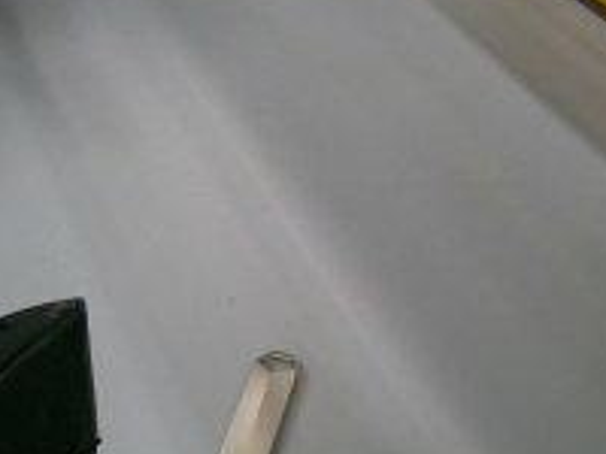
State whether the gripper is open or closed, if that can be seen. It can't be clearly seen.
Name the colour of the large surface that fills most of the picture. The large surface is light grey.
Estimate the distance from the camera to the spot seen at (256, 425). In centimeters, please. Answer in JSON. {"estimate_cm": 16.6}
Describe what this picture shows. A slightly blurry close view shows a plain, pale surface with soft shadows, a narrow beige metallic-looking piece at the bottom edge, a dark angular object in the lower left corner and a beige strip in the upper right corner.
